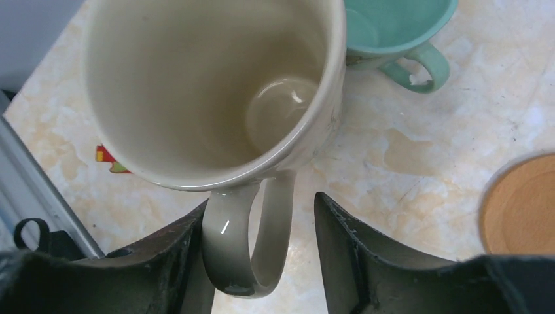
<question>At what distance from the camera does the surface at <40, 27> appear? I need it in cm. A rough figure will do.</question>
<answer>31 cm</answer>
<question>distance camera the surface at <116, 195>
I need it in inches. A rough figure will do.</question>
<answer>10 in</answer>
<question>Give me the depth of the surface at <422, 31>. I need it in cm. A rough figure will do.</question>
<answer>15 cm</answer>
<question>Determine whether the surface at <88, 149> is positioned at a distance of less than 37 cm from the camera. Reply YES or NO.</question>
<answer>YES</answer>
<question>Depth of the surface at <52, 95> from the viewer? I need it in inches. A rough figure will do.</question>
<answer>11 in</answer>
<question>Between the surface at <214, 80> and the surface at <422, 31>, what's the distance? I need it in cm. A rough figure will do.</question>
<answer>12 cm</answer>
